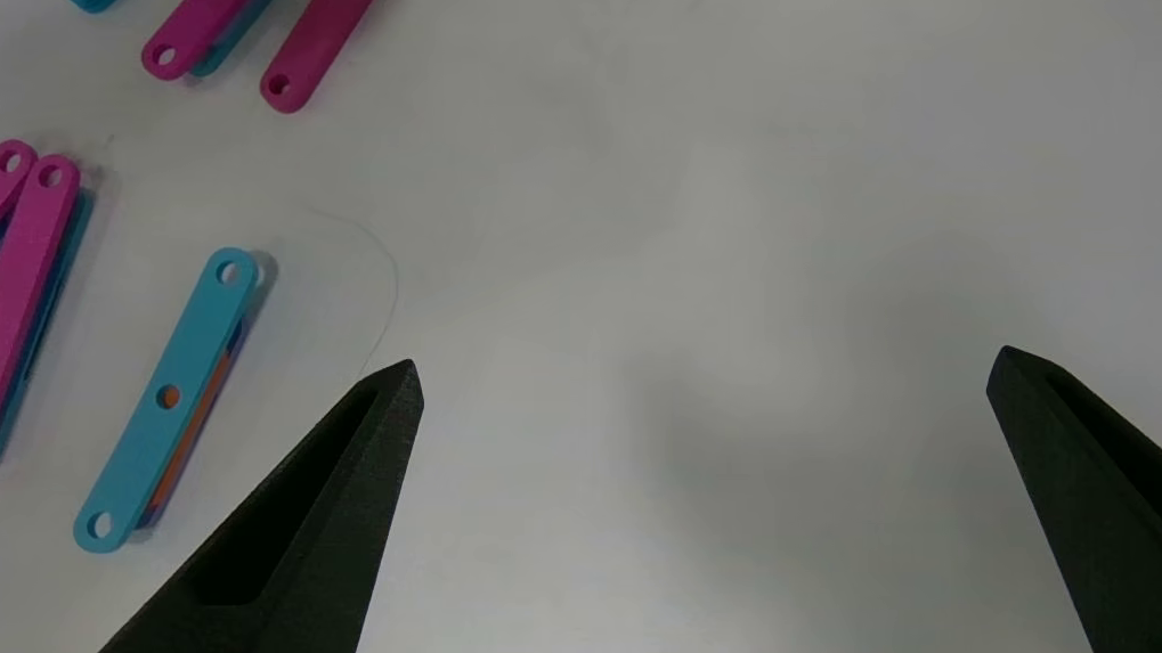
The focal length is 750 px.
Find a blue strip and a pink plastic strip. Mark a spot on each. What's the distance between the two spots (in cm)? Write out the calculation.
Blue strip: pixel (219, 300), depth ≈ 27.1 cm
Pink plastic strip: pixel (47, 195), depth ≈ 28.6 cm
Difference in the image plane ≈ 8.8 cm
Depth difference = 28.6 − 27.1 = 1.5 cm
Distance = √(difference in the image plane² + depth difference²) = √(8.8² + 1.5²) = 8.9 cm
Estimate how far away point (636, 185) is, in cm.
27.6
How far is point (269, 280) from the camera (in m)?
0.28
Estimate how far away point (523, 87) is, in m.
0.29
